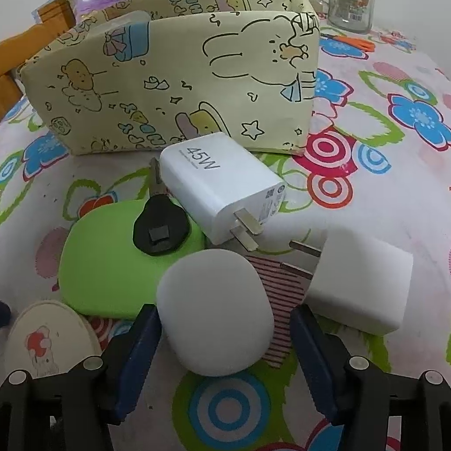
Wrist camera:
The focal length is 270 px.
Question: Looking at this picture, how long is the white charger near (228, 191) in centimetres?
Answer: Roughly 6.7 centimeters at its longest.

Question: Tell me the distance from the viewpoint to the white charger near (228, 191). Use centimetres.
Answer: Close to 12.2 centimeters.

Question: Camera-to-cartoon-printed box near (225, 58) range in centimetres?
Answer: It's roughly 11.3 centimeters from the lens.

